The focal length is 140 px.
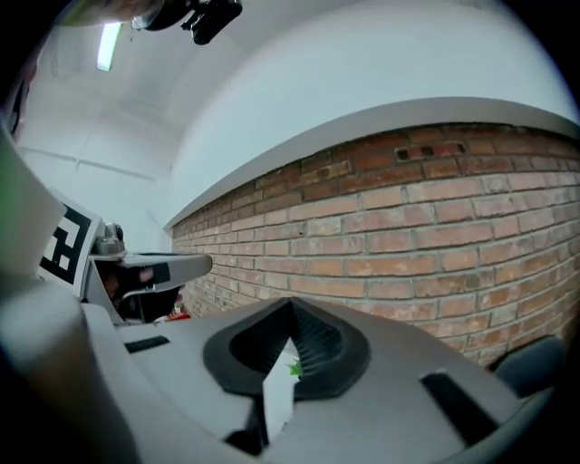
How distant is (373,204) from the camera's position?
32.4 cm

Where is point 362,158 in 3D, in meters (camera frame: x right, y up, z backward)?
(0.208, 0.211, -0.347)

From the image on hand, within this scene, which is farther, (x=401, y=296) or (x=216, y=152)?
(x=216, y=152)

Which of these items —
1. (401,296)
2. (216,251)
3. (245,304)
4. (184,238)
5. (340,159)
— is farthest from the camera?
(184,238)

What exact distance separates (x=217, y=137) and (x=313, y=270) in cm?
79.6

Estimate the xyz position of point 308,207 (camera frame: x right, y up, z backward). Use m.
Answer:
(0.057, 0.075, -0.431)

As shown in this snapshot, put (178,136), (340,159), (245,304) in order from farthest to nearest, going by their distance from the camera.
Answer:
(178,136)
(245,304)
(340,159)

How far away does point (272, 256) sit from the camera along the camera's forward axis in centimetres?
49.3

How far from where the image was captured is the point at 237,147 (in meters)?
0.457

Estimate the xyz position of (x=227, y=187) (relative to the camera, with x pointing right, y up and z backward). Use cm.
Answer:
(-29.0, 19.9, -58.3)

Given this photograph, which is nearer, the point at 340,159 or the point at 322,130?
the point at 322,130

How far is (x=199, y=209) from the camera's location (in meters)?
0.951

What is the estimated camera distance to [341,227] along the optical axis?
1.204ft

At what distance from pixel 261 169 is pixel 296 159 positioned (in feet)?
0.453

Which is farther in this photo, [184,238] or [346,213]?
[184,238]

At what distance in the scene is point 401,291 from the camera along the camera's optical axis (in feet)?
0.854

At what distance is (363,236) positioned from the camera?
1.087 ft

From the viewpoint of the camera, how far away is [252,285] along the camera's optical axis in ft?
1.750

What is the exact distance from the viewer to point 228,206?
70.1 centimetres

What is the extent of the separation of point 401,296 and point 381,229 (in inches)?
6.86

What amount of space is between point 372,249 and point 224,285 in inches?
27.35

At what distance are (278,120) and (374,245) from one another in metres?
0.448

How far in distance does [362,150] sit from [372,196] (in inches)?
5.77
